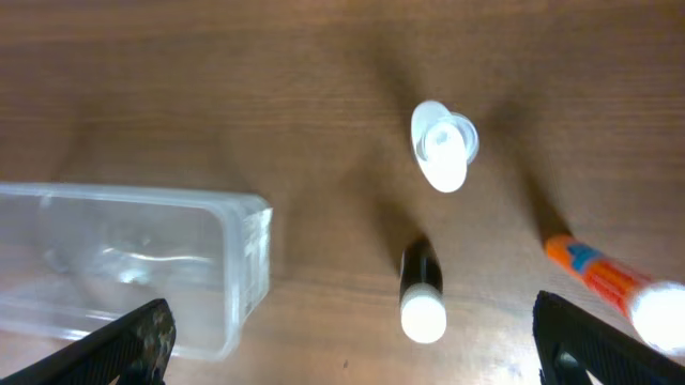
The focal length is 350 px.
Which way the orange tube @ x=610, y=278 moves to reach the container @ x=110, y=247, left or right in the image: left.
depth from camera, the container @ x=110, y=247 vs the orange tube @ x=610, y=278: farther
